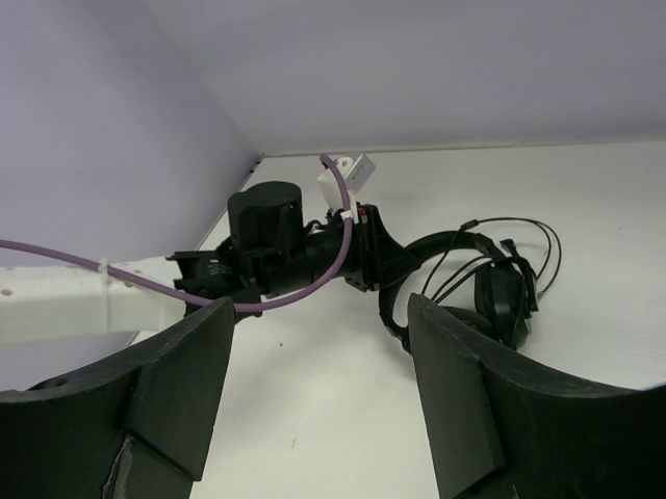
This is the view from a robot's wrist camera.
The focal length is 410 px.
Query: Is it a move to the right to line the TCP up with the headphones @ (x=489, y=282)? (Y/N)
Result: Y
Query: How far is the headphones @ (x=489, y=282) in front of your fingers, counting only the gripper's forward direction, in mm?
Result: About 165 millimetres, forward only.
